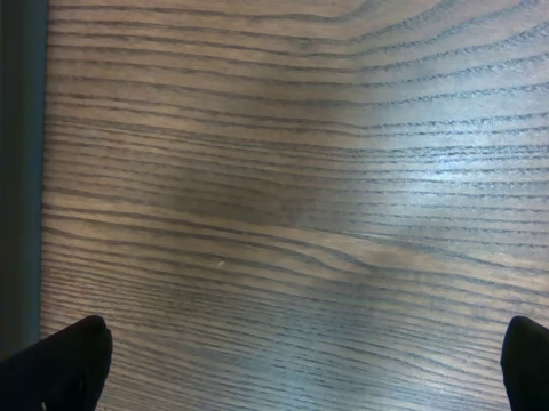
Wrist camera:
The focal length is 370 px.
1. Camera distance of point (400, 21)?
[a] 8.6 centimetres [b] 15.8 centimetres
[b] 15.8 centimetres
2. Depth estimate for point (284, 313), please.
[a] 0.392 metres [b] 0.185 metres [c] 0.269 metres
[b] 0.185 metres
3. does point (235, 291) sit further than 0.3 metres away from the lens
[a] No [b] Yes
[a] No
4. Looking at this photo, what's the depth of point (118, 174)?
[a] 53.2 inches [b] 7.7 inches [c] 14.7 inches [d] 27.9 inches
[b] 7.7 inches
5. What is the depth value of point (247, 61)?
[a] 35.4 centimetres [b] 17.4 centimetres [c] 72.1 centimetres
[b] 17.4 centimetres
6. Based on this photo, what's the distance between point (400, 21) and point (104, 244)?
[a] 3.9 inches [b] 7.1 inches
[b] 7.1 inches
